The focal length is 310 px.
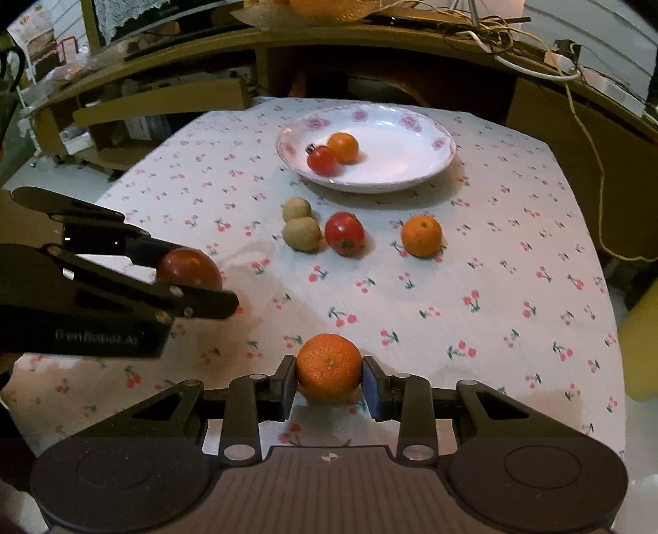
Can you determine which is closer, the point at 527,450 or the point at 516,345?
the point at 527,450

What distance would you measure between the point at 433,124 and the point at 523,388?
28.6 centimetres

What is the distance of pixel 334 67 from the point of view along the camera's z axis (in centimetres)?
43.7

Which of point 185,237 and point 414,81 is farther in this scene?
point 414,81

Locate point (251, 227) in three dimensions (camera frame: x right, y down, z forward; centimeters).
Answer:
(-7.1, -5.4, 25.8)

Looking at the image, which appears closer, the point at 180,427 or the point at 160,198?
the point at 180,427

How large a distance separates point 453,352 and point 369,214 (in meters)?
0.14

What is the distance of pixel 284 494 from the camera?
0.04 m

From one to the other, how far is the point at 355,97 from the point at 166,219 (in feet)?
1.38

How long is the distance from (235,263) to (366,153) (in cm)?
18.8

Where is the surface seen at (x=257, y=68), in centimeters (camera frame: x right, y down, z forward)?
(-12.9, -38.0, 41.5)

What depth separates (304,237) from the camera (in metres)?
0.23

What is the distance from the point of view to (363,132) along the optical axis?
0.33m

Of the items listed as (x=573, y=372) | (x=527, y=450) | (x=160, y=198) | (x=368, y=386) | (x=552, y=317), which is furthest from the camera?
(x=160, y=198)

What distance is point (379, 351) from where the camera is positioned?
184mm

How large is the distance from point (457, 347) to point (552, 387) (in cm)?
7.5

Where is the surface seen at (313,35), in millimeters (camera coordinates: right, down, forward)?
(-26, -368, 329)

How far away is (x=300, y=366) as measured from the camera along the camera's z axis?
138 mm

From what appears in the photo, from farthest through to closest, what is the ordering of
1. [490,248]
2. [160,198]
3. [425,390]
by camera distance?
1. [160,198]
2. [490,248]
3. [425,390]

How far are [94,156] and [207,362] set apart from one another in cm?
103.1

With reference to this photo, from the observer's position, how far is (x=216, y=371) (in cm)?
18.0

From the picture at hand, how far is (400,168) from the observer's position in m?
0.29

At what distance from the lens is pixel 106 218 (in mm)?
145
